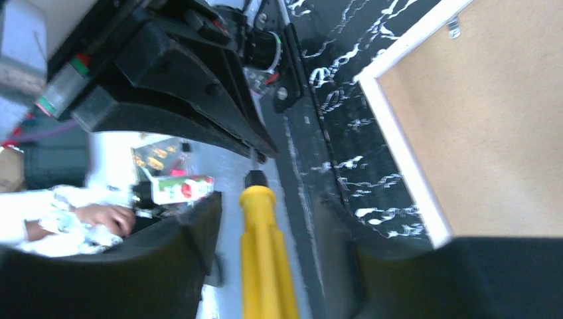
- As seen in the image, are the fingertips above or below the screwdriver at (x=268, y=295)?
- The fingertips appear above the screwdriver at (x=268, y=295) in the image.
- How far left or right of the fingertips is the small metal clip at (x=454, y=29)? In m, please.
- Something like 0.167 metres to the right.
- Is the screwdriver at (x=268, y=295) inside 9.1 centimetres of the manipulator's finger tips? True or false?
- true
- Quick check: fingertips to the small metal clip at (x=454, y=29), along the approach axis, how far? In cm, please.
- 17.4 centimetres from the fingertips.
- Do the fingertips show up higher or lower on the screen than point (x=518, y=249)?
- In the photo, the fingertips appear higher than point (x=518, y=249).
